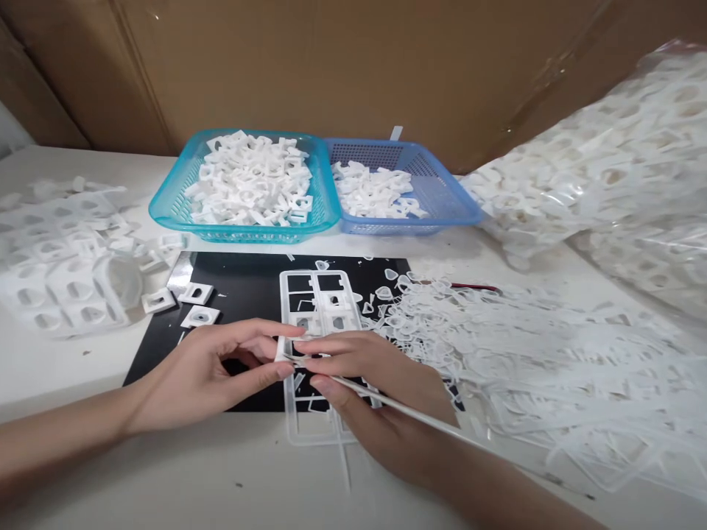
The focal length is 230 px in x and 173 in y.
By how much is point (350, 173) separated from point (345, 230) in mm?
166

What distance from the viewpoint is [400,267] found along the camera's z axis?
1.067 ft

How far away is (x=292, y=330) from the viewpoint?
17.7 cm

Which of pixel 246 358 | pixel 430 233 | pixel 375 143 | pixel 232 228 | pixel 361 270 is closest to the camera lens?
pixel 246 358

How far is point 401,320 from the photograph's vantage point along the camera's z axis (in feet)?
0.891

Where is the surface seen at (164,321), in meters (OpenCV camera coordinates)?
(-0.190, 0.078, 0.196)

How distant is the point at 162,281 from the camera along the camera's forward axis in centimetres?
22.2

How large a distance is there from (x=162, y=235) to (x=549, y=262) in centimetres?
53.2

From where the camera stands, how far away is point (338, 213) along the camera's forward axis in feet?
0.880

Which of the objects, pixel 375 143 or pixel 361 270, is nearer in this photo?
pixel 361 270

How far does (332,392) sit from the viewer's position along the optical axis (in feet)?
0.474

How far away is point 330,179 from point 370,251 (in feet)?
0.455

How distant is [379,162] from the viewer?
452 millimetres

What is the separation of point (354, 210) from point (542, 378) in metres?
0.300

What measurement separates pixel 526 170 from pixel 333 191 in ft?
0.753

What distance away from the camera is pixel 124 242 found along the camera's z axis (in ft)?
0.705

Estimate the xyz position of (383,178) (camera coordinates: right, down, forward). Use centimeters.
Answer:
(4.7, -19.9, 41.7)

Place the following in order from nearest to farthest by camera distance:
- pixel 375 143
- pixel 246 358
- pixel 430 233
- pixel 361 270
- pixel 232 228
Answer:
pixel 246 358, pixel 232 228, pixel 361 270, pixel 430 233, pixel 375 143

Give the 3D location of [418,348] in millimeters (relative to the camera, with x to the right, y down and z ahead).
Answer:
(60, 111, 257)

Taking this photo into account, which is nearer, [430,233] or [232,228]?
[232,228]

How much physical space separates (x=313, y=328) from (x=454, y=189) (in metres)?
0.329

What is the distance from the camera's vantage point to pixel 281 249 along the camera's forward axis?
291mm
